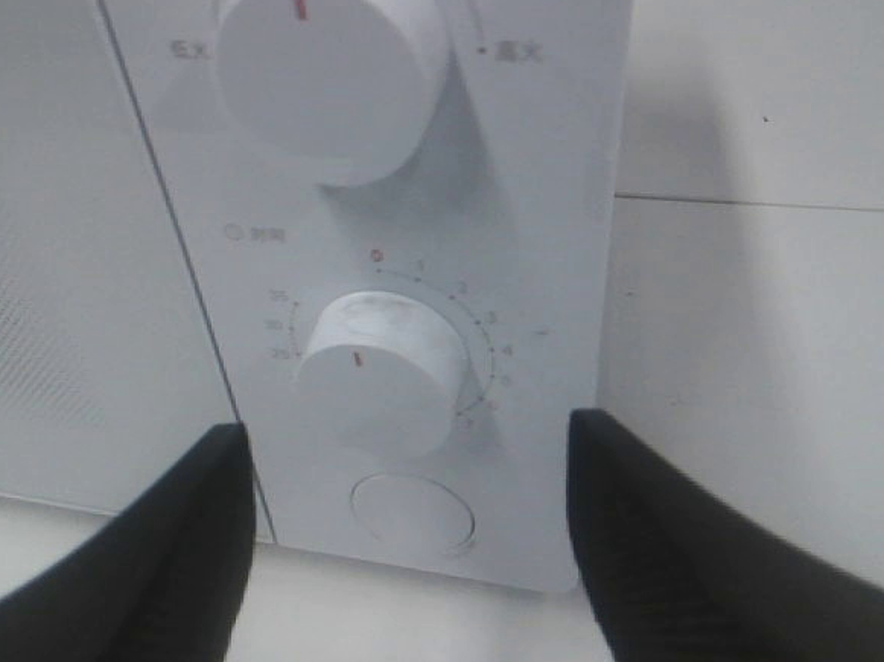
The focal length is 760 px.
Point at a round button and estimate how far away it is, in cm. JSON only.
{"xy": [410, 512], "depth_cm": 21.4}
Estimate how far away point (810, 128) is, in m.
0.485
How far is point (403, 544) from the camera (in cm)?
22.5
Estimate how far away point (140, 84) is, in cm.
14.9
